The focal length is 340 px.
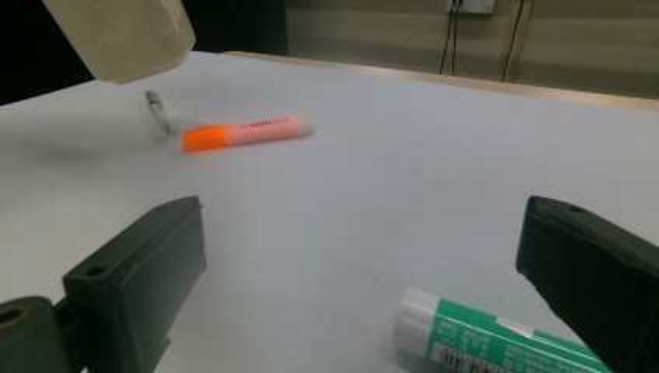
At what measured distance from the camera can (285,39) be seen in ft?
4.568

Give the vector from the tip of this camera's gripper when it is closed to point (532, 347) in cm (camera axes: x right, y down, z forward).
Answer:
(6.3, 5.1, 0.6)

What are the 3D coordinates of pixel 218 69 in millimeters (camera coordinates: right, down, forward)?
(-174, -184, 530)

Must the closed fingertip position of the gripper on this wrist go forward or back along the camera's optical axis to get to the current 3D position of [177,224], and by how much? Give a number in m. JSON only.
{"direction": "back", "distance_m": 0.036}

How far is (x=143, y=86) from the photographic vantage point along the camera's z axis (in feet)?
1.571

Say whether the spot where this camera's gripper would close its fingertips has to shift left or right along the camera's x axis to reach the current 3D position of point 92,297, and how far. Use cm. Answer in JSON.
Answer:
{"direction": "left", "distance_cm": 4.8}

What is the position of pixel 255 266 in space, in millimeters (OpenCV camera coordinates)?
(-41, 46, 191)

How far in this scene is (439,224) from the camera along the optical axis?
21.1 cm

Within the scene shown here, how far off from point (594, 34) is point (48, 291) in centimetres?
156.3

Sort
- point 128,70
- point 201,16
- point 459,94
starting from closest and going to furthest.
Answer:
point 128,70 → point 459,94 → point 201,16

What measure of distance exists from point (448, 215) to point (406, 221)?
0.092 feet

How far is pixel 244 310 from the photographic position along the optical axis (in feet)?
0.550

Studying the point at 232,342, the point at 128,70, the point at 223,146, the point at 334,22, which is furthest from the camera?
the point at 334,22

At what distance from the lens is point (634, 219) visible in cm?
20.5

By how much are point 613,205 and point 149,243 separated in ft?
0.869

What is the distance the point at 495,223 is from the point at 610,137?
16.8cm

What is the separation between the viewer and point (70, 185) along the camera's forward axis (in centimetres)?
27.3

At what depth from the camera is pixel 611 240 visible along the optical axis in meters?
0.065

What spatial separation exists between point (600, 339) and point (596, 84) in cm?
153.5

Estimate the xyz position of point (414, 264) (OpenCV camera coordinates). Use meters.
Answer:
(0.047, 0.043, 0.186)

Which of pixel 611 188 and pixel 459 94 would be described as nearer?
pixel 611 188

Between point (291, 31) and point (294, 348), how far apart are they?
5.715 ft

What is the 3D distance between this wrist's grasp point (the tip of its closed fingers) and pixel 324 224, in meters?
0.107

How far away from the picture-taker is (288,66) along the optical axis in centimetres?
51.6

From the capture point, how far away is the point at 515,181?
244 millimetres

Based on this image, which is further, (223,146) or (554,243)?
(223,146)

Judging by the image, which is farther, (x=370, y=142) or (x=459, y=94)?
(x=459, y=94)
